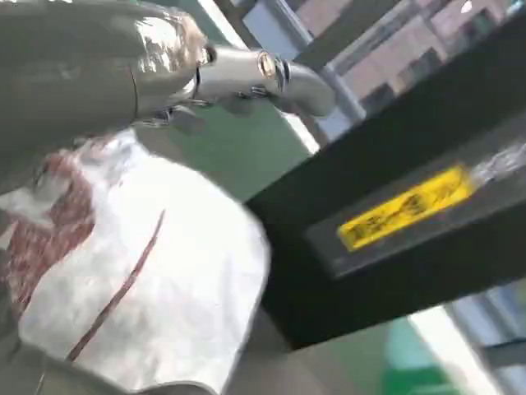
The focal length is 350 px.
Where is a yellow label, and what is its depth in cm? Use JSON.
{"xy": [445, 189], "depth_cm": 21.4}
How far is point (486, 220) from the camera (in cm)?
21.0
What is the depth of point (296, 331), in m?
0.313
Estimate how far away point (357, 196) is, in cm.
24.2
